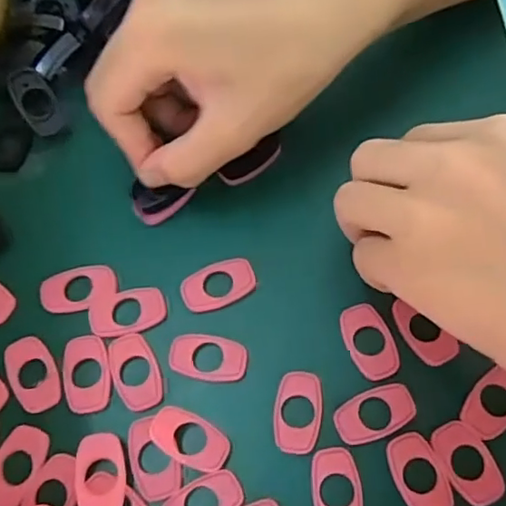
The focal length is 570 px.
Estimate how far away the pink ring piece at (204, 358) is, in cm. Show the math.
Edges: (169, 351), (247, 365)
Actual span ≈ 3.3 cm
Span in the image = √((247 − 169)² + (365 − 351)²) = 79 px
Distance = focal length × actual span ÷ span in the image = 570 × 3.3 ÷ 79 = 23.8 cm
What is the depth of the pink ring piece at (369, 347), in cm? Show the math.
Edges: (352, 306), (386, 379)
Actual span ≈ 3.4 cm
Span in the image = √((386 − 352)² + (379 − 306)²) = 81 px
Distance = focal length × actual span ÷ span in the image = 570 × 3.4 ÷ 81 = 23.9 cm
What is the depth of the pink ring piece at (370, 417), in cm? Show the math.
Edges: (337, 431), (412, 397)
Actual span ≈ 3.3 cm
Span in the image = √((412 − 337)² + (431 − 397)²) = 82 px
Distance = focal length × actual span ÷ span in the image = 570 × 3.3 ÷ 82 = 22.9 cm
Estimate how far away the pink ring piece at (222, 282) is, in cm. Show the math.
Edges: (182, 301), (253, 270)
Actual span ≈ 3.4 cm
Span in the image = √((253 − 182)² + (301 − 270)²) = 77 px
Distance = focal length × actual span ÷ span in the image = 570 × 3.4 ÷ 77 = 25.2 cm
